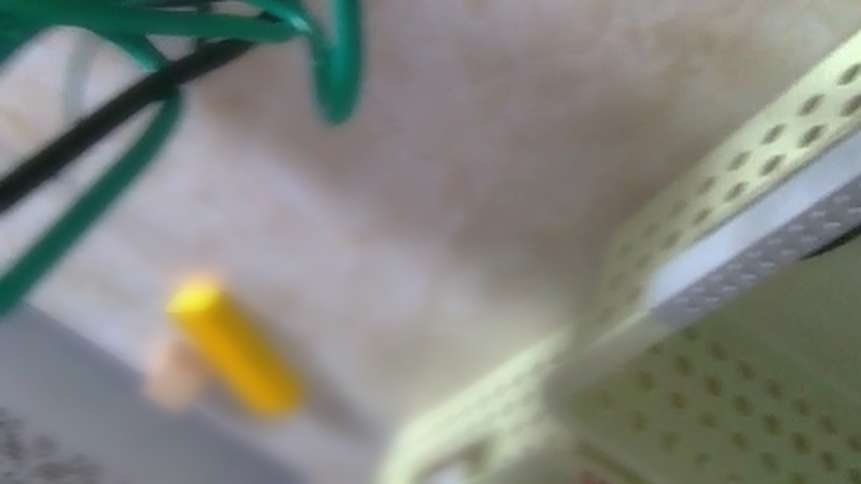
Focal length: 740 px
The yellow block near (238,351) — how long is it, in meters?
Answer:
Roughly 0.097 meters
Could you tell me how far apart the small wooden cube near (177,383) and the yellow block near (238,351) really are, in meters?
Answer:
Roughly 0.076 meters
